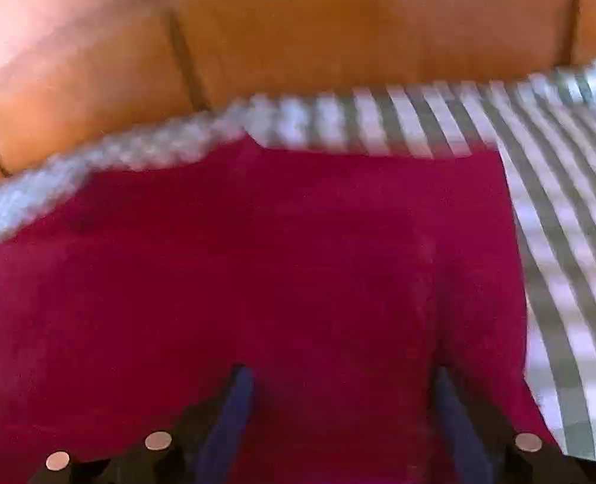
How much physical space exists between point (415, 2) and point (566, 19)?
16.6 centimetres

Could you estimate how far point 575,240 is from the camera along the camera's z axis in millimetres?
169

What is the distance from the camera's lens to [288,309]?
0.456ft

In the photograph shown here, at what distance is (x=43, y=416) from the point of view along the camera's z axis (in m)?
0.124

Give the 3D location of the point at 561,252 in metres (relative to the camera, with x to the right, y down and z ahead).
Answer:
(0.149, 0.002, 0.166)

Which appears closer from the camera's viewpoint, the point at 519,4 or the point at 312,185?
the point at 312,185

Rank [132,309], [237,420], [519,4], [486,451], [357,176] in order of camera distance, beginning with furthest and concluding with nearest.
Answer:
[519,4] > [357,176] > [132,309] > [237,420] > [486,451]

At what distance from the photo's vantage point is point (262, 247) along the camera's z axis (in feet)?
0.536

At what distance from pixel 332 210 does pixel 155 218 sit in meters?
0.105

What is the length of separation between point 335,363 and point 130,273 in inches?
4.36

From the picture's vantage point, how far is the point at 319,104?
0.308 metres

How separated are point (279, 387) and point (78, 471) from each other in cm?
7.5

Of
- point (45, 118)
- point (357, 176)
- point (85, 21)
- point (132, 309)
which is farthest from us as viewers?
point (45, 118)

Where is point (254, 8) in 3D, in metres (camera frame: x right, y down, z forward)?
(-0.047, -0.230, 0.303)

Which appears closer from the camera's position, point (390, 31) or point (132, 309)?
point (132, 309)

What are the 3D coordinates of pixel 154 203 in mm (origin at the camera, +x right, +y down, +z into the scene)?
(-91, -25, 216)

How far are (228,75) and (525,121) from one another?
0.293 meters

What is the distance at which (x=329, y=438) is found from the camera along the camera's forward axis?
0.340 feet

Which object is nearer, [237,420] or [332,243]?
[237,420]

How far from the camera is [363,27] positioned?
0.307m

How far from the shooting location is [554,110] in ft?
0.844

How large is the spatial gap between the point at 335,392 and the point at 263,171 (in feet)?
0.449

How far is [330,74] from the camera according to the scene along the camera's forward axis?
347 mm
